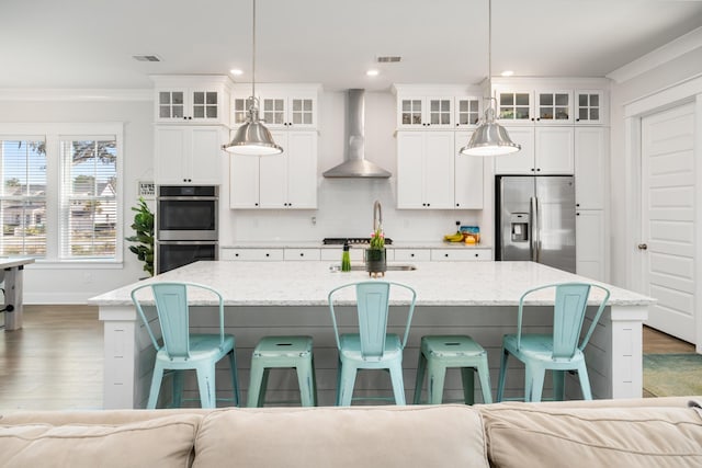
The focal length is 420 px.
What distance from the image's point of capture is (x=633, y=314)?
2.02 m

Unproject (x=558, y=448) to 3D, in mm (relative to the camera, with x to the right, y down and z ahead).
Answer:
(447, 463, 899)

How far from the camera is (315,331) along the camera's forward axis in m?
2.39

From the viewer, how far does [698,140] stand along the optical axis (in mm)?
3754

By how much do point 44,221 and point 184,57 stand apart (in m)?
3.27

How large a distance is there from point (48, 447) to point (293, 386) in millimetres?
1589

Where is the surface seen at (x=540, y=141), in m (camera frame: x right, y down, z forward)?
(2.22, -1.08, 4.91)

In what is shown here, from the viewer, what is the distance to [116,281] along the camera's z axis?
562cm

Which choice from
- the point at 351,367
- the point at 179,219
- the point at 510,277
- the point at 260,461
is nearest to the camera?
the point at 260,461

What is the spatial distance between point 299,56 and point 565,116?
3154mm

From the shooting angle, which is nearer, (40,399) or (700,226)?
(40,399)

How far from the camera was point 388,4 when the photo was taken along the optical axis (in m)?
3.23

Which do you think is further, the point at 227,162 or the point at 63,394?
the point at 227,162

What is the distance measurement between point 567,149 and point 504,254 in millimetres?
1493

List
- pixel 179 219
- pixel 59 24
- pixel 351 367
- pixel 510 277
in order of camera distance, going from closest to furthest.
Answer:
pixel 351 367 < pixel 510 277 < pixel 59 24 < pixel 179 219

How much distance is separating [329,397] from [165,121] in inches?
153

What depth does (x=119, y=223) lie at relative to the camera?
5.64 meters

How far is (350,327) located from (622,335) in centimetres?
136

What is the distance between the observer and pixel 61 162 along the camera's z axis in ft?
18.5

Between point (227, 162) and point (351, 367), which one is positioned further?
point (227, 162)

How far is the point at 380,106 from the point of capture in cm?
546

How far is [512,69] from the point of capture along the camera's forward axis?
464 centimetres

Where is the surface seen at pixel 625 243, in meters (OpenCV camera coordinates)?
(3.10, 0.11, 4.71)
